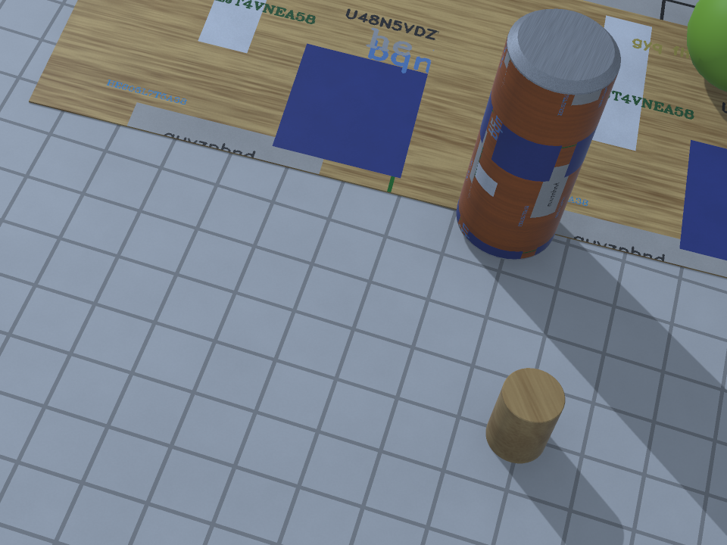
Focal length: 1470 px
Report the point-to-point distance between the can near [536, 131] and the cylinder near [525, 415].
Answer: 130 millimeters
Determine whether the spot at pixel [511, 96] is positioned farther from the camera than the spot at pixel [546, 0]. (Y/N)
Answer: N.
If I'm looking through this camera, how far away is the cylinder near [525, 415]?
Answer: Maybe 663 millimeters.
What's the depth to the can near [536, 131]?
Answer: 678 millimeters.
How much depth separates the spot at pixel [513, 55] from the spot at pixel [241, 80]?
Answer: That's about 147 millimeters.
